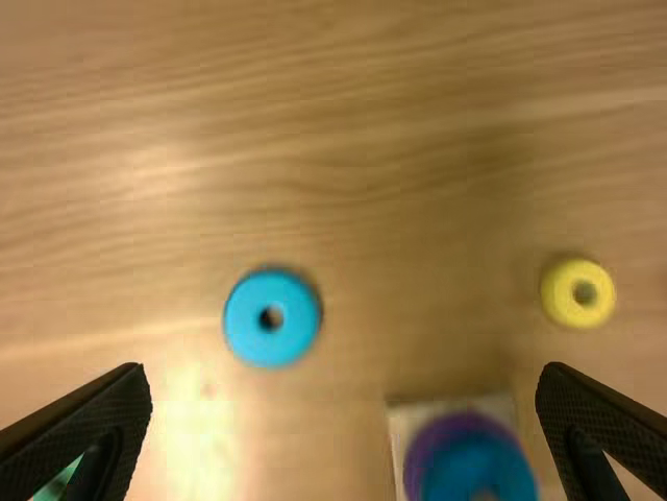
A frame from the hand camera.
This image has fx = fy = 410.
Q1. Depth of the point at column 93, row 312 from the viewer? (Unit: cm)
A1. 27.1 cm

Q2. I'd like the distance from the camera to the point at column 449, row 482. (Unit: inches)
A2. 8.5 in

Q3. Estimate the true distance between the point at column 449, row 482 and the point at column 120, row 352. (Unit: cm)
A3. 21.9 cm

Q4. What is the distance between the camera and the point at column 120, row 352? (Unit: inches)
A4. 10.7 in

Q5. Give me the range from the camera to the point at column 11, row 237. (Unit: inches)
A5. 10.6 in

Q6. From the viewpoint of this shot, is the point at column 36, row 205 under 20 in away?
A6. Yep

